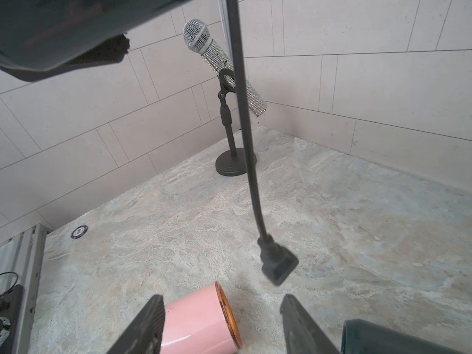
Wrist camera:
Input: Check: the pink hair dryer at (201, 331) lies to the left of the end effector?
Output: yes
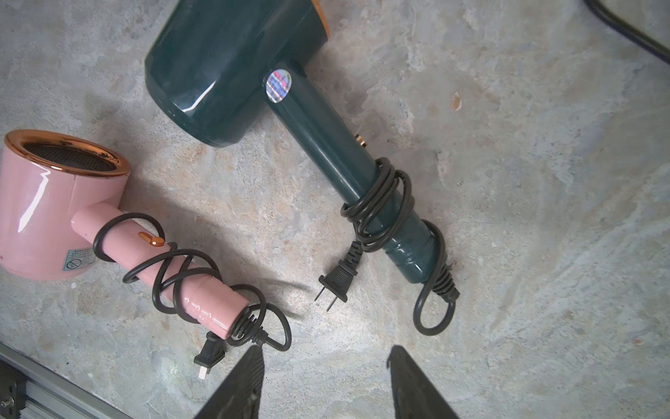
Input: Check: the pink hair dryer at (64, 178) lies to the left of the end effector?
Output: yes
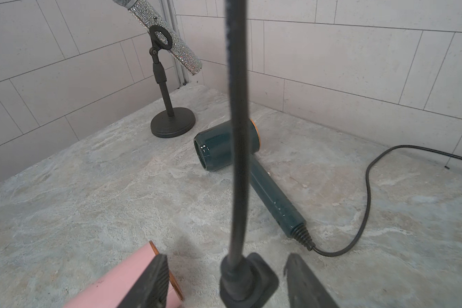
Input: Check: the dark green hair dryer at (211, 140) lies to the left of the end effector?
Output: yes
